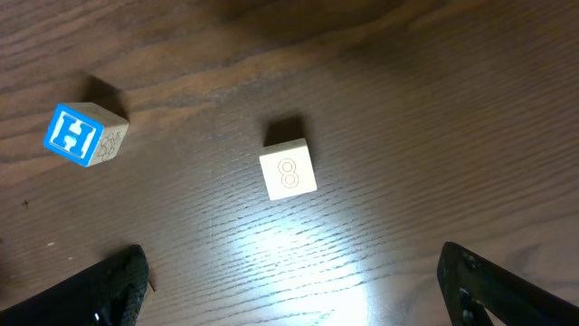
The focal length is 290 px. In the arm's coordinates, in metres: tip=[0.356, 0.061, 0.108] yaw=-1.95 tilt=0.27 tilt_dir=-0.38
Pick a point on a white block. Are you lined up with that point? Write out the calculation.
White block: pixel (284, 158)
Where the gripper would land: (287, 195)
Gap right in the image ≈ -0.002 m
Gap up in the image ≈ 0.023 m
Image right, in the arm's axes = (cos(yaw), sin(yaw)) = (cos(-1.95), sin(-1.95)) = (-0.370, -0.929)
Image up, in the arm's axes = (-sin(yaw), cos(yaw)) = (0.929, -0.370)
Move = gap right × image right + gap up × image up = -0.002 × (-0.370, -0.929) + 0.023 × (0.929, -0.370) = (0.022, -0.007) m
Target = tip + move = (0.356, 0.061) + (0.022, -0.007) = (0.378, 0.054) m
Distance to move = √(0.022² + (-0.007)²) = 0.023 m
Lined up (within 0.02 m)? 0.023 ≥ 0.02, so no
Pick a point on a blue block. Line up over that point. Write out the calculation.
Blue block: pixel (75, 131)
Where the gripper would land: (287, 195)
Gap right in the image ≈ -0.129 m
Gap up in the image ≈ 0.038 m
Image right, in the arm's axes = (cos(yaw), sin(yaw)) = (cos(-1.95), sin(-1.95)) = (-0.370, -0.929)
Image up, in the arm's axes = (-sin(yaw), cos(yaw)) = (0.929, -0.370)
Move = gap right × image right + gap up × image up = -0.129 × (-0.370, -0.929) + 0.038 × (0.929, -0.370) = (0.083, 0.106) m
Target = tip + move = (0.356, 0.061) + (0.083, 0.106) = (0.439, 0.167) m
Distance to move = √(0.083² + 0.106²) = 0.135 m
Lined up before the move (within 0.02 m)? 0.135 ≥ 0.02, so no
